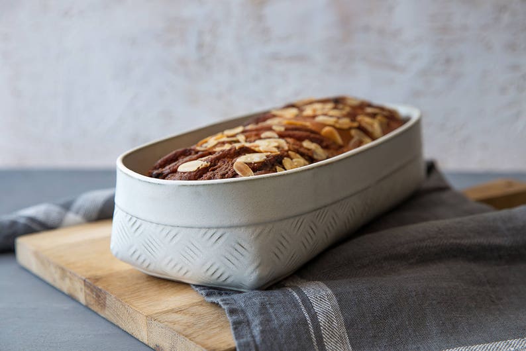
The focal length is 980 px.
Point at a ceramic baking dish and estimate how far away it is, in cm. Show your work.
Position in the image: (256, 208)
Endpoints: (113, 237), (423, 176)
Span in the image = √((423 − 113)² + (237 − 176)²) = 316 px
Actual span ≈ 20.8 cm
Depth = focal length × actual span / span in the image = 980 × 20.8 / 316 = 64.5 cm
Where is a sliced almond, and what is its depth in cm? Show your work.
Position in the image: (192, 165)
Endpoints: (177, 169), (209, 163)
Span in the image = √((209 − 177)² + (169 − 163)²) = 33 px
Actual span ≈ 2.2 cm
Depth = focal length × actual span / span in the image = 980 × 2.2 / 33 = 65.3 cm
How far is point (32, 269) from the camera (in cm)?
77.0
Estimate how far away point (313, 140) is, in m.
0.743
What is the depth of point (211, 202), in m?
0.619
